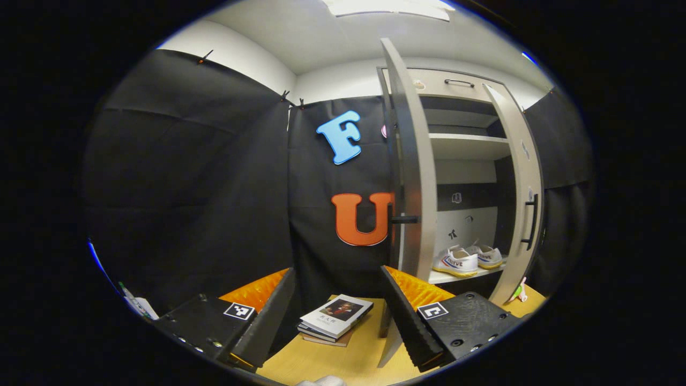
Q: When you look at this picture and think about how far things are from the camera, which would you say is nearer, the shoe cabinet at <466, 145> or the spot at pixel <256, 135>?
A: shoe cabinet at <466, 145>
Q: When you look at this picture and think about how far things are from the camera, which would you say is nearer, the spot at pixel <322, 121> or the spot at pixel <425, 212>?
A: spot at pixel <425, 212>
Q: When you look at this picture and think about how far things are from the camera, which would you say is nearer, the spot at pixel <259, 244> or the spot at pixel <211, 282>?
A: spot at pixel <211, 282>
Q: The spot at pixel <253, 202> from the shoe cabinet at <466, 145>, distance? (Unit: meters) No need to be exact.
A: 0.86
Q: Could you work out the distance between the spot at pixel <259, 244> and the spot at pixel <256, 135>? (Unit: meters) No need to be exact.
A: 0.60
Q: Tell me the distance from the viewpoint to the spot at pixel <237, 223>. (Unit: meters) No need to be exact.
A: 0.63
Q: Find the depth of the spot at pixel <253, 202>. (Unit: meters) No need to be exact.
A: 0.71
